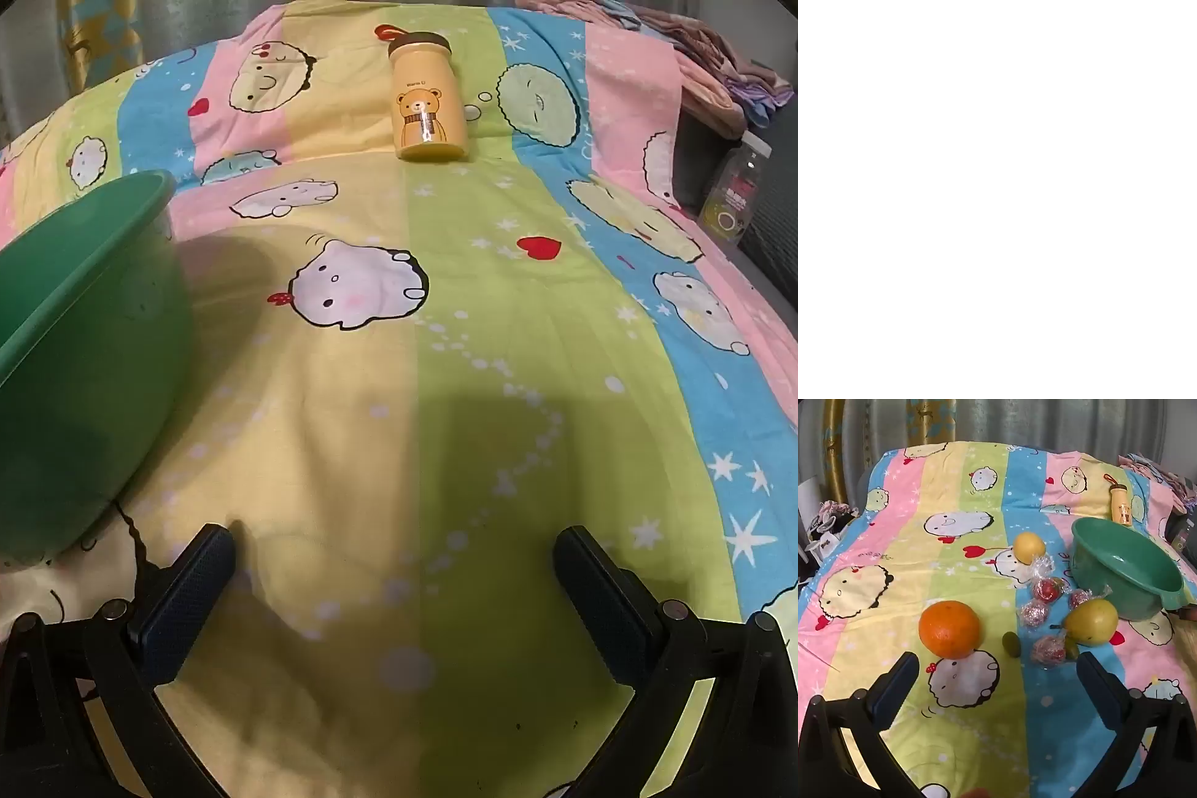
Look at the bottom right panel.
The actual distance between the orange at column 949, row 629 and the spot at column 932, row 563 is close to 6.8 in.
The range from the camera to the green plastic bowl at column 1101, row 574 is 8.0 in.
The distance of the small green fruit at column 1010, row 644 from the spot at column 938, row 502 is about 18.6 in.
The spot at column 963, row 748 and the striped cartoon cloth at column 969, row 706 are 1.6 in apart.
